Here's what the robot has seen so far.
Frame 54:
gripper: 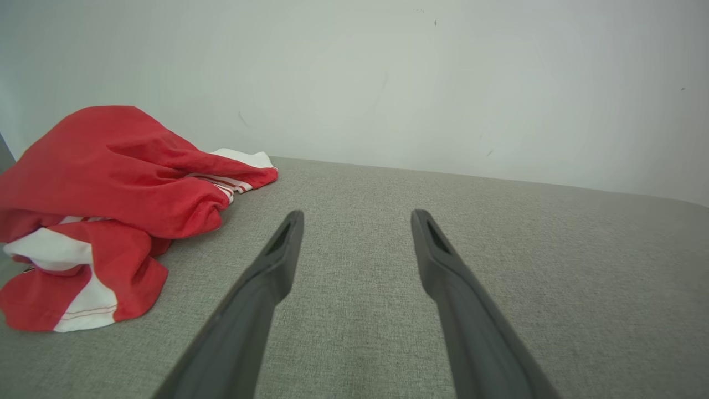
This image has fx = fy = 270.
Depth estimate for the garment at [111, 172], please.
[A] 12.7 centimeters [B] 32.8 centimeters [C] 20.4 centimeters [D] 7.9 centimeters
C
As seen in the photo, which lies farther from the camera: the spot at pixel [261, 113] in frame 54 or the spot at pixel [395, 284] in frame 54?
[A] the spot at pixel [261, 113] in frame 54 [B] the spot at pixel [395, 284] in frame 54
A
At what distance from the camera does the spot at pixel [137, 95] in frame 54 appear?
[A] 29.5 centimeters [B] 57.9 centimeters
B
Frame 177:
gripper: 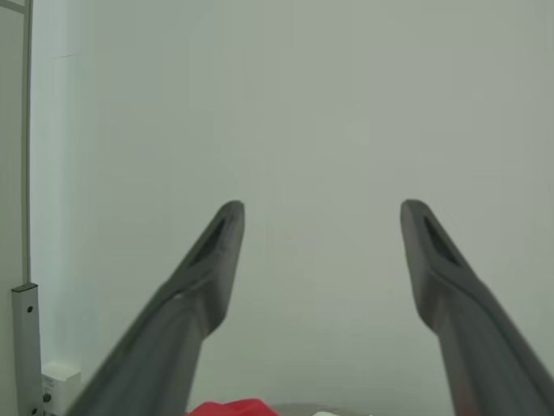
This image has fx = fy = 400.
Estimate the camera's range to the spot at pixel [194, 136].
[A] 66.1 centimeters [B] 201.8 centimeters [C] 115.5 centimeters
A
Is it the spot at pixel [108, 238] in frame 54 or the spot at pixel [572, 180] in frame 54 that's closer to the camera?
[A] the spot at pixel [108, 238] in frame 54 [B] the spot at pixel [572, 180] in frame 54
A
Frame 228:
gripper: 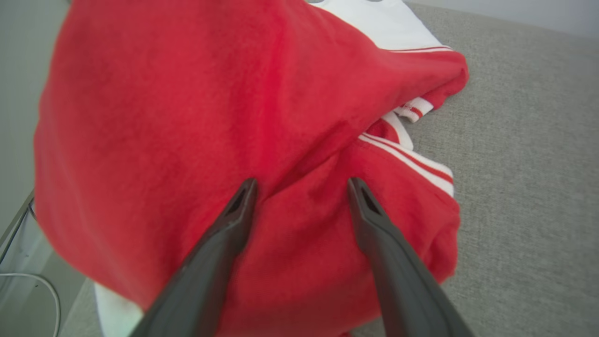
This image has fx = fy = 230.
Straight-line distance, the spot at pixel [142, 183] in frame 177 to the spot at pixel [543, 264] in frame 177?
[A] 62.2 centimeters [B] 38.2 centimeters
A
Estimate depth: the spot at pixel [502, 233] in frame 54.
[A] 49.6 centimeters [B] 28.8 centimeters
B
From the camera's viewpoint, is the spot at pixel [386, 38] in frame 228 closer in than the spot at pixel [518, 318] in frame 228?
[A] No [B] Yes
A
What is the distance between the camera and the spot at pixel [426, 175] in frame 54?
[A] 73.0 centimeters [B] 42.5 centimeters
B
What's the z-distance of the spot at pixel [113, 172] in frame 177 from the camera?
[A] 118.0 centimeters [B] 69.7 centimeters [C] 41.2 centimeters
B
